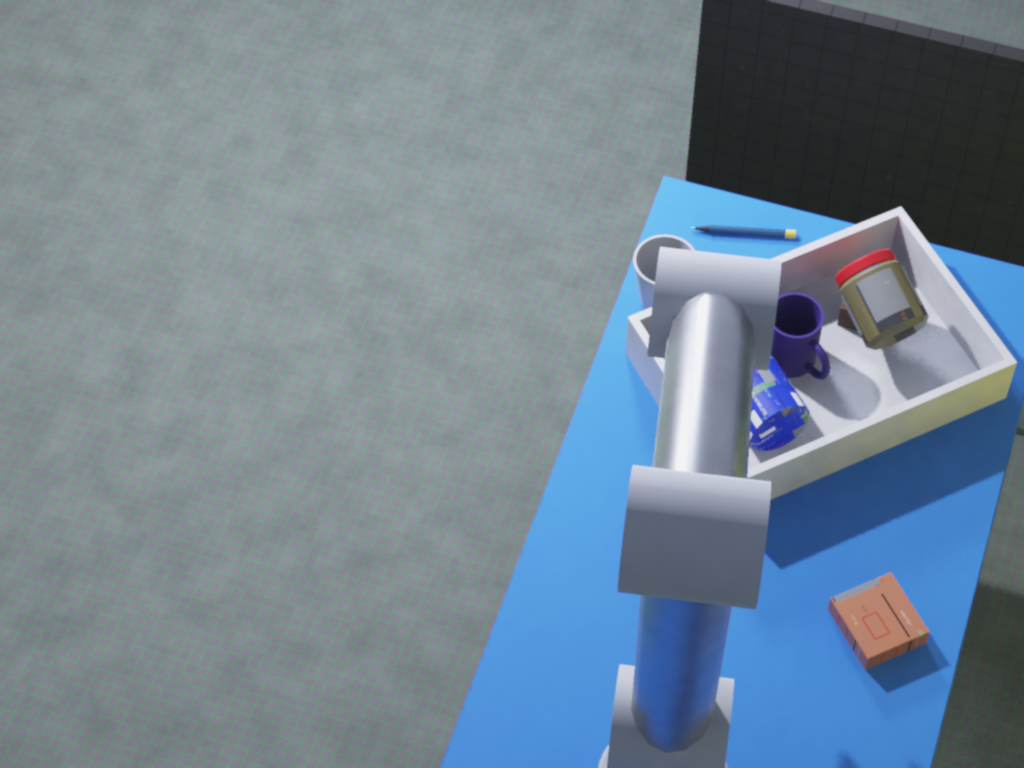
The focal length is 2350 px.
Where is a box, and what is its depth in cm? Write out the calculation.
Location: (878, 620)
Endpoints: (857, 587), (899, 654)
Size in pixels = √((899 − 857)² + (654 − 587)²) = 79 px
Real size ≈ 8.9 cm
Depth = focal length × real size / size in pixels = 2350 × 8.9 / 79 = 264.7 cm
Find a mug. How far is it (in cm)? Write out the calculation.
Location: (799, 336)
Endpoints: (800, 293), (800, 375)
Size in pixels = 375 − 293 = 82 px
Real size ≈ 9.9 cm
Depth = focal length × real size / size in pixels = 2350 × 9.9 / 82 = 283.7 cm
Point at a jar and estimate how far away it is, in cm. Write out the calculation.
Location: (881, 299)
Endpoints: (860, 258), (901, 339)
Size in pixels = √((901 − 860)² + (339 − 258)²) = 91 px
Real size ≈ 10.8 cm
Depth = focal length × real size / size in pixels = 2350 × 10.8 / 91 = 278.9 cm
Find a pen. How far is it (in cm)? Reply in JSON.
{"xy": [747, 231], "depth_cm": 295.5}
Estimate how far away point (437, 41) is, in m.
3.988
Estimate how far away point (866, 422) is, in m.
2.715
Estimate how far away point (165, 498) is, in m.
3.479
